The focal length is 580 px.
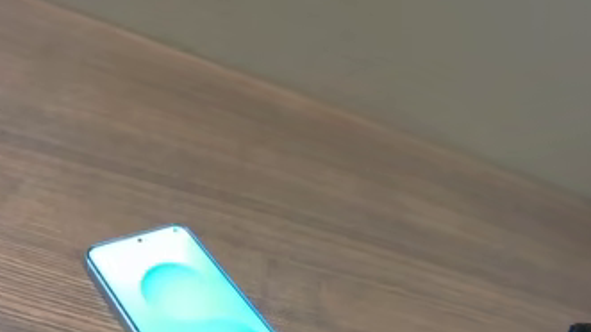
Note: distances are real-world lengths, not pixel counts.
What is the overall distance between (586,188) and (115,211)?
1.944ft

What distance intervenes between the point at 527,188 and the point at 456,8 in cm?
23.1

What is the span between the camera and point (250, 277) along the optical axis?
1.209 feet

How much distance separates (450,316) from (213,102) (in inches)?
11.02

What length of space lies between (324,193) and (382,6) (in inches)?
8.74

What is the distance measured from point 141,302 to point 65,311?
0.038m

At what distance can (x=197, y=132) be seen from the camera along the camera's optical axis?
1.590ft

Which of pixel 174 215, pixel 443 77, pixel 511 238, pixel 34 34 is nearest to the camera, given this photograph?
pixel 174 215

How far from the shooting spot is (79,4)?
1.907ft

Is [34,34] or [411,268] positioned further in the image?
[34,34]

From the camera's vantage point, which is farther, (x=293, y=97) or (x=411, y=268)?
(x=293, y=97)

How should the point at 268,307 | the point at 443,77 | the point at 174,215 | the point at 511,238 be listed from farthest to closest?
the point at 443,77, the point at 511,238, the point at 174,215, the point at 268,307

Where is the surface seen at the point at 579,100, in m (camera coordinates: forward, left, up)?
(0.652, -0.320, 0.074)

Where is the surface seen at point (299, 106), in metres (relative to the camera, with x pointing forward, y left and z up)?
(0.609, -0.003, 0.063)

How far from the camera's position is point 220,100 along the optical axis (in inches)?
21.68

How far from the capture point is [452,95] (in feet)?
2.122

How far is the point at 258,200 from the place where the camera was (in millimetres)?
440

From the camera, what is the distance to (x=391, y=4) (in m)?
0.588

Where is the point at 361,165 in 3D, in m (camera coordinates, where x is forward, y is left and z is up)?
(0.558, -0.063, 0.001)

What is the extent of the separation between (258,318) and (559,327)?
0.882 feet

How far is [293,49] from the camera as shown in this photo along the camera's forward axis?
2.009 feet

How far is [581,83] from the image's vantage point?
64.0cm

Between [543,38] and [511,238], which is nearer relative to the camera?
[511,238]
